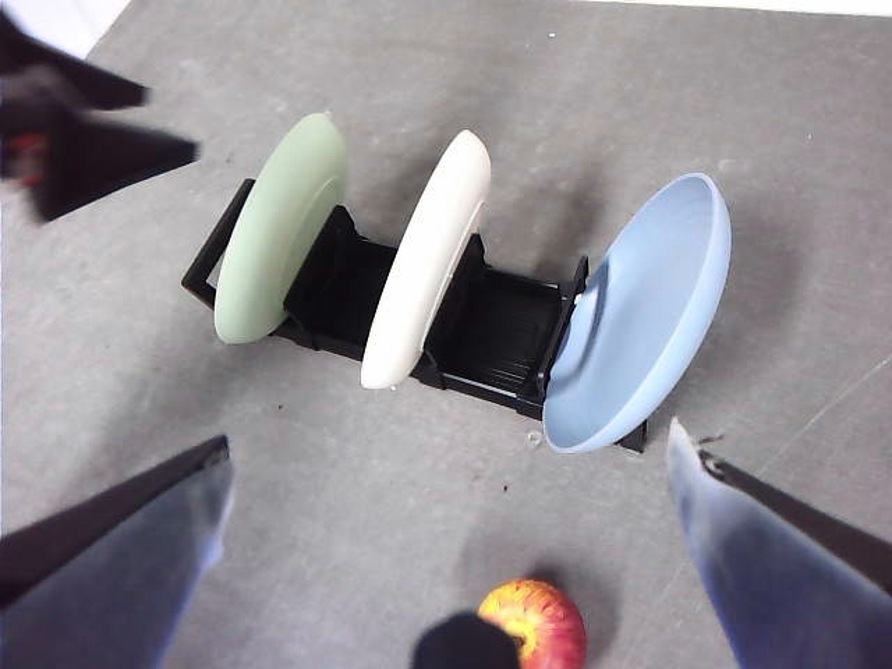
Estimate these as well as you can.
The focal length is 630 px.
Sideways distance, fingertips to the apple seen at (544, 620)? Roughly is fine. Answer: From here, 5 cm to the right.
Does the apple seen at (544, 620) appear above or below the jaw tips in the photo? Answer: In the photo, the apple seen at (544, 620) is below the jaw tips.
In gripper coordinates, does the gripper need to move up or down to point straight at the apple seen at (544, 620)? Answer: You'd move down.
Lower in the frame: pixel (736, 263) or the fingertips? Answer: In the frame, the fingertips appear lower than pixel (736, 263).
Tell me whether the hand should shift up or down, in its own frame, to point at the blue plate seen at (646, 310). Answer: Go down.
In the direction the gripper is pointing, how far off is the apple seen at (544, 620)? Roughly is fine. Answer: About 17 cm.
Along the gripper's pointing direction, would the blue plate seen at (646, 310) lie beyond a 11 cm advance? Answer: yes
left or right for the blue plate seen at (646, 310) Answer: Right!
